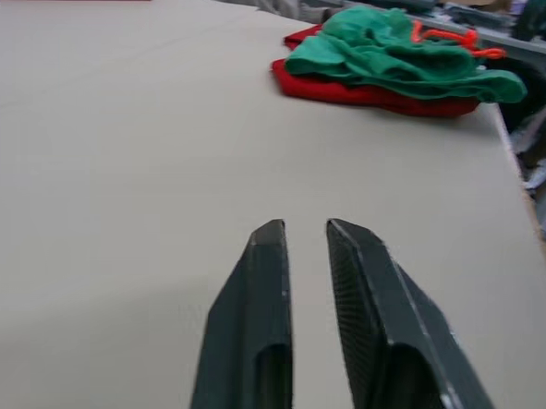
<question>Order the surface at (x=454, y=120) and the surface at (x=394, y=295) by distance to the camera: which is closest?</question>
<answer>It's the surface at (x=394, y=295).</answer>
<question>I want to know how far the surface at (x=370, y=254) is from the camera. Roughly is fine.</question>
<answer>About 7 cm from the camera.</answer>
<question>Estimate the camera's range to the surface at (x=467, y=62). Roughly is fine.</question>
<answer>It's roughly 35 cm from the lens.</answer>
